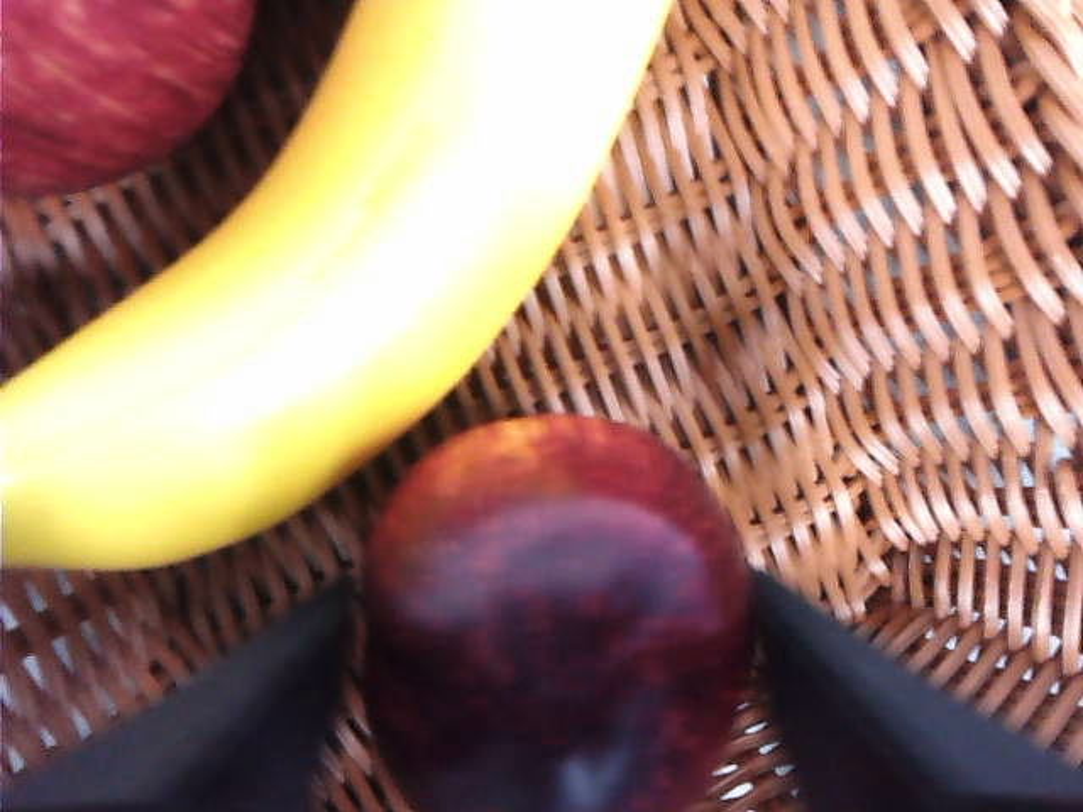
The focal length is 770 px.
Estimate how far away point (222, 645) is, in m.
0.144
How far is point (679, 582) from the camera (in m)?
0.093
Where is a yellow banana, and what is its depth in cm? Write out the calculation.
Position in the image: (340, 305)
Edges: (247, 198), (451, 388)
Span in pixels = √((451 − 247)² + (388 − 198)²) = 279 px
Actual span ≈ 3.9 cm
Depth = focal length × actual span ÷ span in pixels = 770 × 3.9 ÷ 279 = 10.8 cm
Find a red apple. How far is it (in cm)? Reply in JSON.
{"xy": [102, 70], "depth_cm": 9.3}
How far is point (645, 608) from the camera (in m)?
0.092
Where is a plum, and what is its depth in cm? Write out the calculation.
Position in the image: (559, 611)
Edges: (366, 613), (748, 613)
Span in pixels = 748 − 366 = 382 px
Actual span ≈ 4.9 cm
Depth = focal length × actual span ÷ span in pixels = 770 × 4.9 ÷ 382 = 9.9 cm
